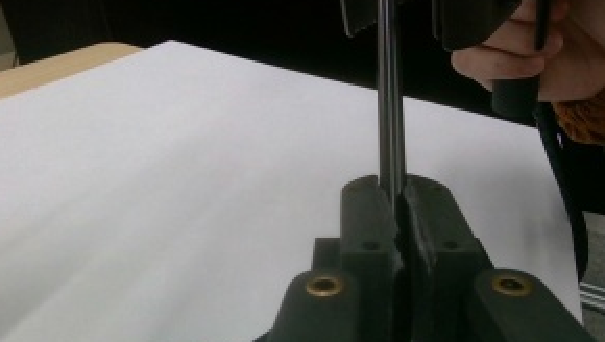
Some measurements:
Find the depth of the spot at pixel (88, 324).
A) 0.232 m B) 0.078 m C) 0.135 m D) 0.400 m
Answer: A
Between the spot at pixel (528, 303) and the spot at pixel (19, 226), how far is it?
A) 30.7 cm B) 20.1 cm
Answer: A
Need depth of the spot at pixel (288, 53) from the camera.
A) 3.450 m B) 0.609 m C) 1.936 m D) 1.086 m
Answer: D
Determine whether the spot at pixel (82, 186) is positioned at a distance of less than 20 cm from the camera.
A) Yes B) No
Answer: B
